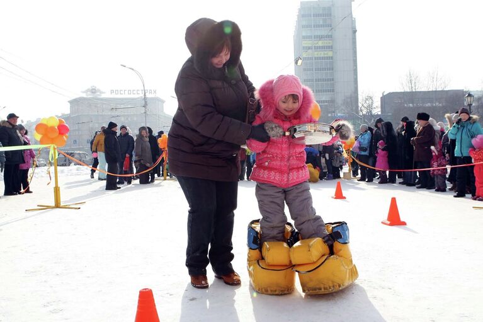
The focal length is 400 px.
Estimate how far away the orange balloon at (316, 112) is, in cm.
531.2
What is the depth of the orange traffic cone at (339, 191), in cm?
852.3
